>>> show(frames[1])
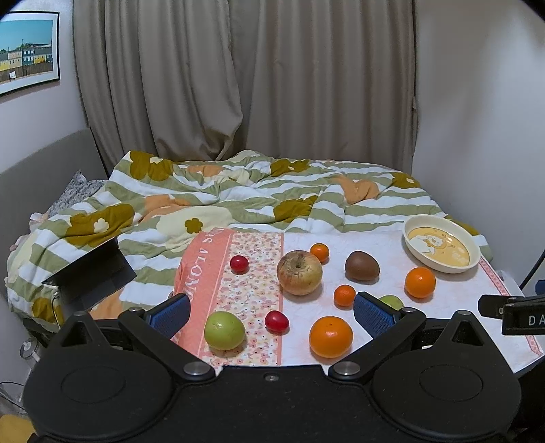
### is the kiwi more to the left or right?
Right

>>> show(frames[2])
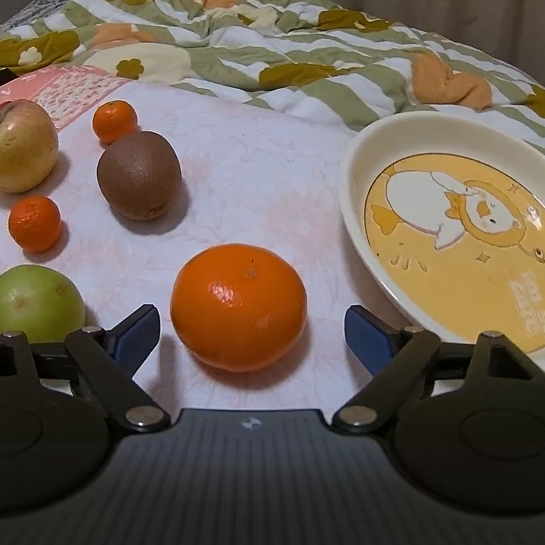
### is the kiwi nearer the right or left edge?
Left

